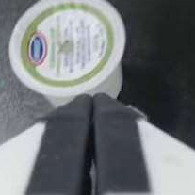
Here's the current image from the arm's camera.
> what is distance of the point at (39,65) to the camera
25.3 centimetres
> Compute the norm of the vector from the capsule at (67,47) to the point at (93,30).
1.3 centimetres
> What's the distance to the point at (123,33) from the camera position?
25.0 centimetres
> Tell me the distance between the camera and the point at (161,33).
29.4 centimetres
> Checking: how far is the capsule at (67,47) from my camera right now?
25.5 centimetres
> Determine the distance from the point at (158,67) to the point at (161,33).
1.9 centimetres
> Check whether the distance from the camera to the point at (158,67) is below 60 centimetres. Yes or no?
yes
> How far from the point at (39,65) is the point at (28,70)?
0.5 centimetres
